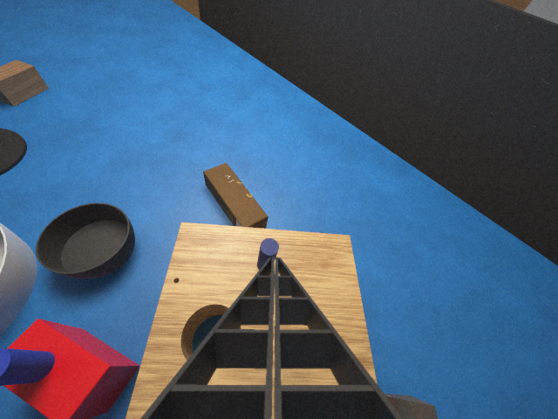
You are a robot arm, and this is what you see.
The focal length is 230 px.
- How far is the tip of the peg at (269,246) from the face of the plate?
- 1.6 inches.
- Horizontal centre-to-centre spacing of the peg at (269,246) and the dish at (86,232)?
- 6.8 inches.
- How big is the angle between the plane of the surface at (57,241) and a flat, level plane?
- 79°.
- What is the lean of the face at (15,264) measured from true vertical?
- 3°.
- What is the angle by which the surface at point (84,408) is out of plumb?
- 0°.
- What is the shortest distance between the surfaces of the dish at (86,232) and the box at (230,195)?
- 3.7 inches.
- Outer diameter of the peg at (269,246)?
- 0.6 inches.
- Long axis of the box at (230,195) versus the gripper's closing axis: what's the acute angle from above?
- 54°.
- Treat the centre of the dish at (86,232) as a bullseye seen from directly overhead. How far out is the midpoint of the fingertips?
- 7.0 inches.
